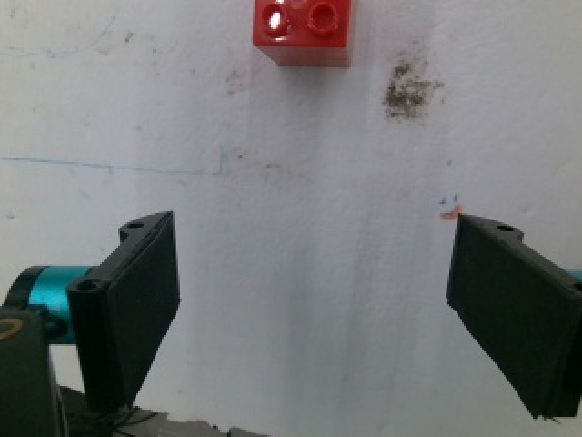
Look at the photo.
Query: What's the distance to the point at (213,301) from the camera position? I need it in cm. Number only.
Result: 19.2
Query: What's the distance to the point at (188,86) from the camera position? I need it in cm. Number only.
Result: 17.4
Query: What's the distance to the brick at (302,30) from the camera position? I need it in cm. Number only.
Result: 12.4
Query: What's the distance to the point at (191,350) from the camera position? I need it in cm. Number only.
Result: 20.0
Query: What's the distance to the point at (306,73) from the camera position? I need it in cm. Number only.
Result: 16.4
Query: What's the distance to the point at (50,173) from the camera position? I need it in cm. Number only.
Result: 19.5
